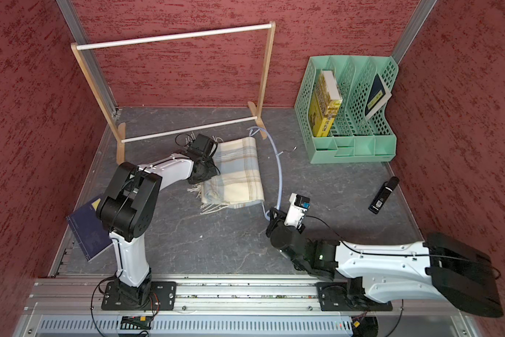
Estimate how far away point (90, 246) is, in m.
0.834
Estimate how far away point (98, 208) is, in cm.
51.6
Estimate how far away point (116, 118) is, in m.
1.219
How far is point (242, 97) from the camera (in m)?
1.233
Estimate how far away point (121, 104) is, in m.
1.261
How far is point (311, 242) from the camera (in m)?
0.643
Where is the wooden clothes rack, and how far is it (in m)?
(122, 141), 1.087 m
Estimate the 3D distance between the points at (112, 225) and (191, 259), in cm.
39.2
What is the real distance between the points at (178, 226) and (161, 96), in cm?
60.7
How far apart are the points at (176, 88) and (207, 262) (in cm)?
72.3
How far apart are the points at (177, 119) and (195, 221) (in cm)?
48.5
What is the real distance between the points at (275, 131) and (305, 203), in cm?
47.7
